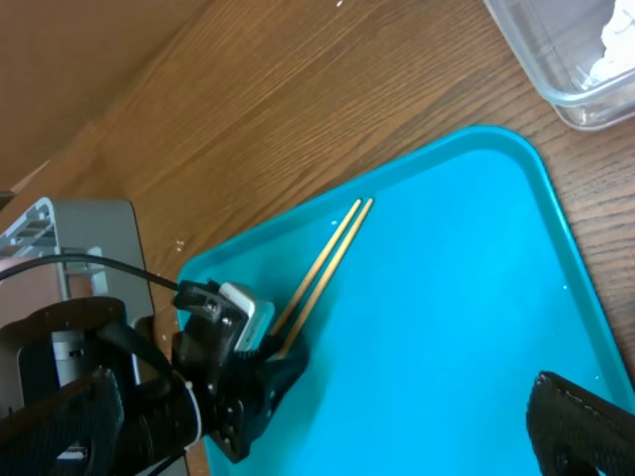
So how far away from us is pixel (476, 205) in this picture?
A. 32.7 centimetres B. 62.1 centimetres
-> A
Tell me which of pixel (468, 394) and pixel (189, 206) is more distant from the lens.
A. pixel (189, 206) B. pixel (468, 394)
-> A
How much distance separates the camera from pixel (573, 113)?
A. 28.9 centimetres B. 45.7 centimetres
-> A
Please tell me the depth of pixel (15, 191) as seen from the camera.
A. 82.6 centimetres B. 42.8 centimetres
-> A
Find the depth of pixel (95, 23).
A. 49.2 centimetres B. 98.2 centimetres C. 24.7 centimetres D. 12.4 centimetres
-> A
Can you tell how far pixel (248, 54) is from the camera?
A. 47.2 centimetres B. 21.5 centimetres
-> A
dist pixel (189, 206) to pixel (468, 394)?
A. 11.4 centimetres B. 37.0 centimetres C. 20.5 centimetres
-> B
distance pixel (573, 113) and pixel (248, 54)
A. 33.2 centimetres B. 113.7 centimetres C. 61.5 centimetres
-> A
